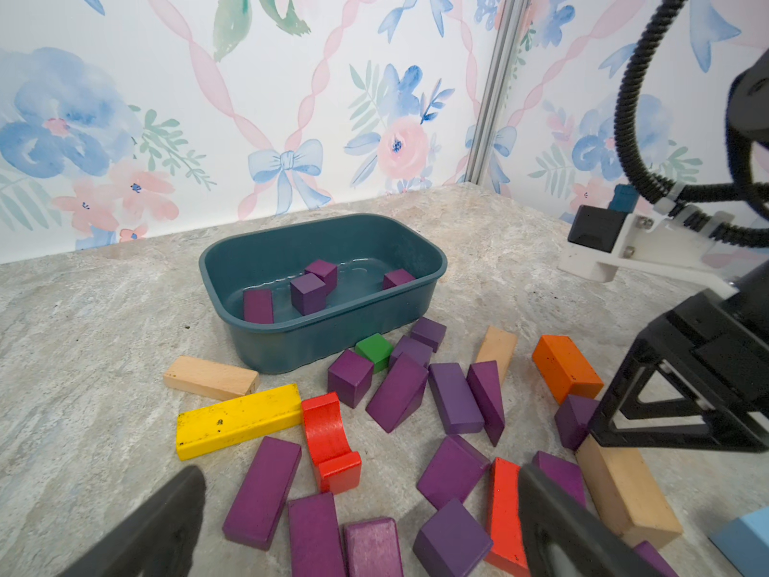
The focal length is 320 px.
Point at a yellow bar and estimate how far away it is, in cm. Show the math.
Location: (213, 427)
Edges: (231, 399), (243, 441)
Span in pixels = √((243 − 231)² + (441 − 399)²) = 44 px
Physical span ≈ 3.1 cm
Distance from the camera = focal length × physical span / span in pixels = 320 × 3.1 / 44 = 22.5 cm
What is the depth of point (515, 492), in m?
0.215
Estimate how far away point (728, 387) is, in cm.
14.8
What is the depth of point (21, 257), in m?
0.438
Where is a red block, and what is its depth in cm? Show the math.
Location: (338, 461)
Edges: (309, 450), (346, 439)
Span in pixels = √((346 − 309)² + (450 − 439)²) = 39 px
Physical span ≈ 2.8 cm
Distance from the camera = focal length × physical span / span in pixels = 320 × 2.8 / 39 = 23.0 cm
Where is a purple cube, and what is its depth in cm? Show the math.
Location: (251, 521)
Edges: (241, 484), (285, 499)
Span in pixels = √((285 − 241)² + (499 − 484)²) = 46 px
Physical span ≈ 3.0 cm
Distance from the camera = focal length × physical span / span in pixels = 320 × 3.0 / 46 = 20.9 cm
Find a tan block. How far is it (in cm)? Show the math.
Location: (219, 381)
Edges: (167, 370), (254, 389)
Span in pixels = √((254 − 167)² + (389 − 370)²) = 89 px
Physical span ≈ 7.7 cm
Distance from the camera = focal length × physical span / span in pixels = 320 × 7.7 / 89 = 27.7 cm
